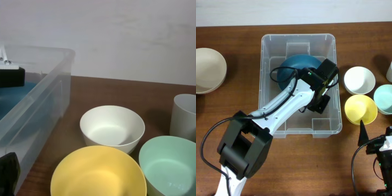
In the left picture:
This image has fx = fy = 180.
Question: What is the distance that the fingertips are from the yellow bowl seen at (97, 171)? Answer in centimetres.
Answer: 20.2 cm

